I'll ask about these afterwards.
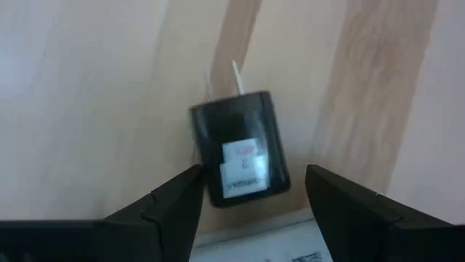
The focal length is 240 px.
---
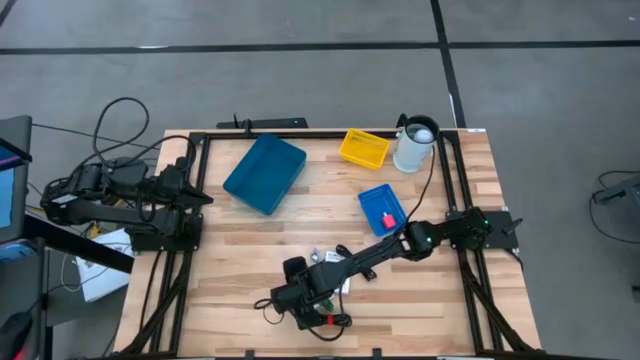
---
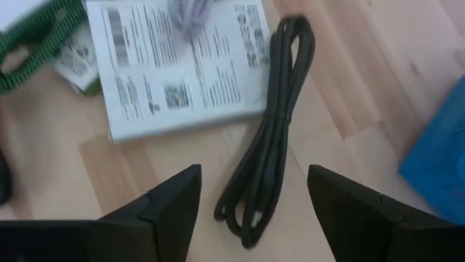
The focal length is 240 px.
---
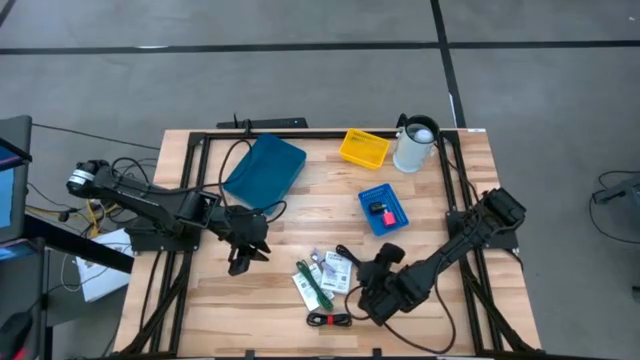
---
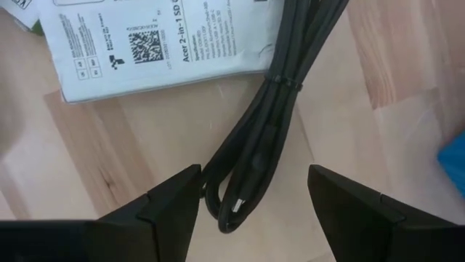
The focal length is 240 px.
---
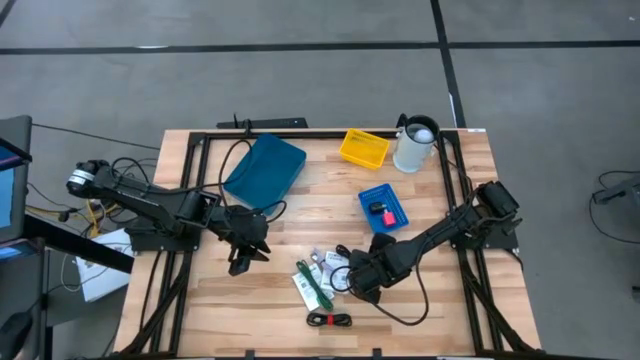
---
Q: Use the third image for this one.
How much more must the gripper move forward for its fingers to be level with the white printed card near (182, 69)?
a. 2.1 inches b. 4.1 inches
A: a
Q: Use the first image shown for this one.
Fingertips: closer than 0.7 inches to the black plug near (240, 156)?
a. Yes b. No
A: b
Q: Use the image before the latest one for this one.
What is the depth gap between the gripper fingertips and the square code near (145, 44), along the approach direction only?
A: 0.6 inches
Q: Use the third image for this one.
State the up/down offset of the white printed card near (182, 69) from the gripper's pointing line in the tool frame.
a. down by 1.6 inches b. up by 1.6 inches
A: b
